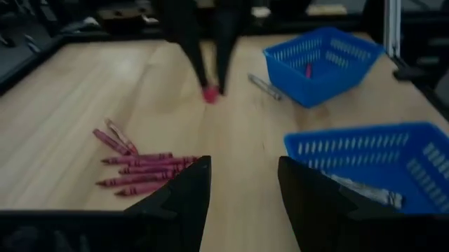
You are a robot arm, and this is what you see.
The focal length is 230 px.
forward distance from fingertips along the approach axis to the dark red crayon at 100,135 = 20 centimeters
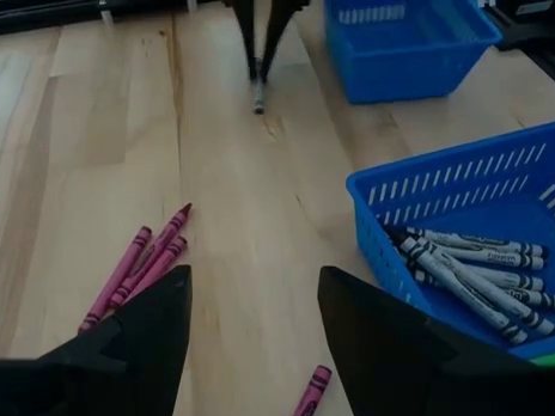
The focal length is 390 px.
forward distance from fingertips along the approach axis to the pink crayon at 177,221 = 16 centimeters
